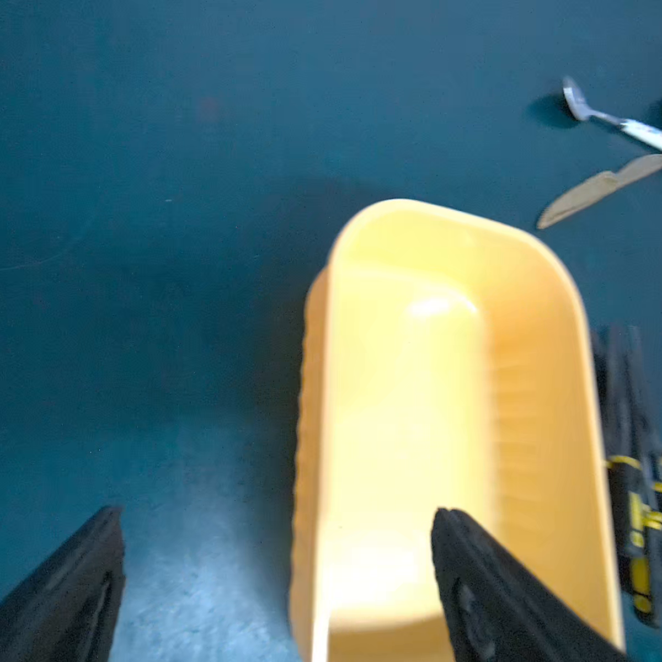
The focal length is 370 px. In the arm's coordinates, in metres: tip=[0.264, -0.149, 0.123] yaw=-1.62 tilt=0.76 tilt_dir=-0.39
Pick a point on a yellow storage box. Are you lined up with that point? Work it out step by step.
Yellow storage box: pixel (449, 401)
Where the gripper would land, going straight down: (220, 474)
Offset right in the picture ≈ 0.150 m
Offset up in the picture ≈ 0.038 m
Picture right, in the arm's axes = (cos(yaw), sin(yaw)) = (cos(-1.62), sin(-1.62)) = (-0.049, -0.999)
Picture up, in the arm's axes = (-sin(yaw), cos(yaw)) = (0.999, -0.049)
Move = offset right × picture right + offset up × picture up = 0.150 × (-0.049, -0.999) + 0.038 × (0.999, -0.049) = (0.031, -0.152) m
Goal = tip + move = (0.264, -0.149) + (0.031, -0.152) = (0.295, -0.301) m
Length of the move = √(0.031² + (-0.152)²) = 0.155 m
Lined up (within 0.02 m)? 0.155 ≥ 0.02, so no
